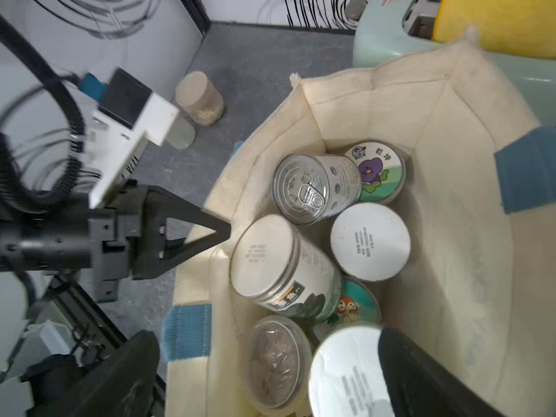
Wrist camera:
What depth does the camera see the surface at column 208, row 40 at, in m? 0.619 m.
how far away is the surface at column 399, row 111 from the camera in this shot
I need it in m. 0.219 m.
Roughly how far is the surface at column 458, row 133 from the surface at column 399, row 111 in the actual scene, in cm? 5.4 cm.
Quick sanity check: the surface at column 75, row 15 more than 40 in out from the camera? Nope.
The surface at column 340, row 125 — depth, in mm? 250 mm.
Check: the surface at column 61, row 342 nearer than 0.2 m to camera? Nope.
